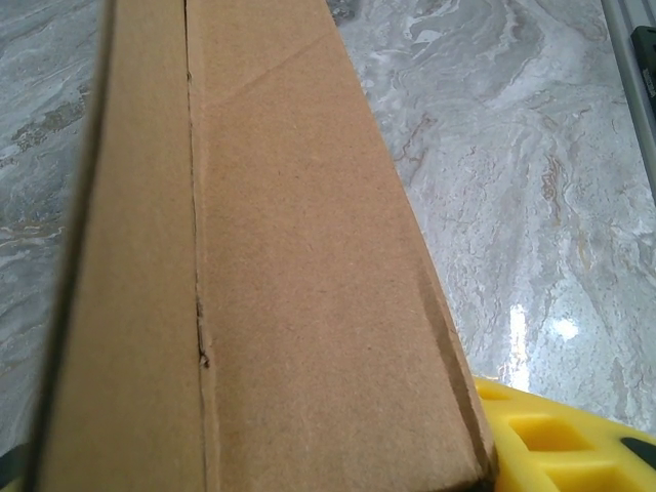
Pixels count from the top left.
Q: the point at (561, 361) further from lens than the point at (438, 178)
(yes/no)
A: No.
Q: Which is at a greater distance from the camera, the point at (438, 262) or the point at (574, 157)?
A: The point at (574, 157).
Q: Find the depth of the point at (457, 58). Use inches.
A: Approximately 16.1 in.
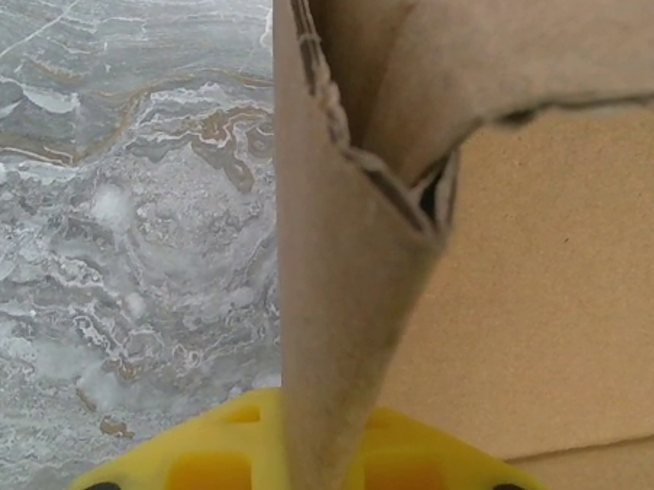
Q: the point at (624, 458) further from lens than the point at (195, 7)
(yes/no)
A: No.
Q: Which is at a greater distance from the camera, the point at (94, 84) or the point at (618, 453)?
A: The point at (94, 84).
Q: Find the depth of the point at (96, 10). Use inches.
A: Approximately 11.5 in.
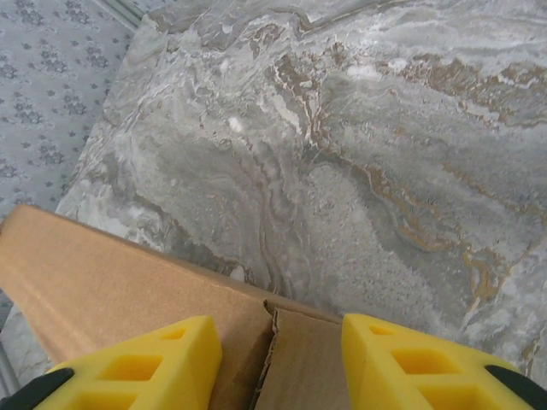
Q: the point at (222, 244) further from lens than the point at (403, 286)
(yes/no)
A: Yes.
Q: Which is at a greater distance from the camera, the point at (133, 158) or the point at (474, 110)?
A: The point at (133, 158).
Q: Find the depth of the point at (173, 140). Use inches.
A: Approximately 18.3 in.
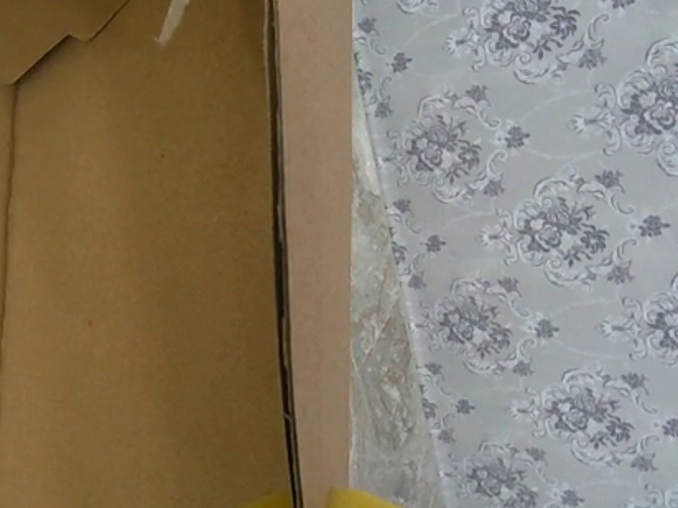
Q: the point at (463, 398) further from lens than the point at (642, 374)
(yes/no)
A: Yes.
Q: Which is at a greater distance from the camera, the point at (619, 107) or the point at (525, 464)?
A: The point at (525, 464).
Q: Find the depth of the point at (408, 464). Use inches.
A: Approximately 16.3 in.
